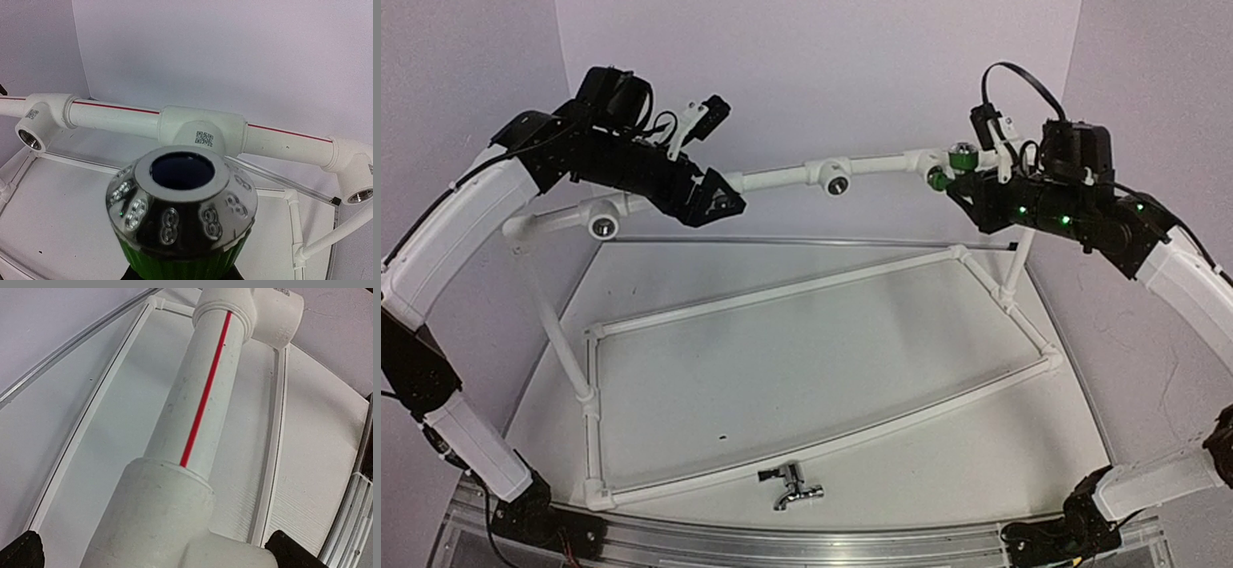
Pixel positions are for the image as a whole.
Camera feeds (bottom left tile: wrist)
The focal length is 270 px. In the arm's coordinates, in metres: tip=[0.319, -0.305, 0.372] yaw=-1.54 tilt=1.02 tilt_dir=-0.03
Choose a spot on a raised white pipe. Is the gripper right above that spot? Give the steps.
Raised white pipe: pixel (215, 375)
Where the gripper would land: (157, 546)
Gap right in the image ≈ 0.020 m
Gap up in the image ≈ 0.060 m
Image right, in the arm's axes = (cos(yaw), sin(yaw)) = (cos(-1.54), sin(-1.54)) = (0.031, -1.000)
Image up, in the arm's axes = (-sin(yaw), cos(yaw)) = (1.000, 0.031)
Move = gap right · image right + gap up · image up = 0.020 · (0.031, -1.000) + 0.060 · (1.000, 0.031) = (0.061, -0.018) m
Target = tip + move = (0.319, -0.305) + (0.061, -0.018) = (0.380, -0.323) m
Length of the move = √(0.061² + (-0.018)²) = 0.064 m
Lined up (within 0.02 m)? 0.064 ≥ 0.02, so no
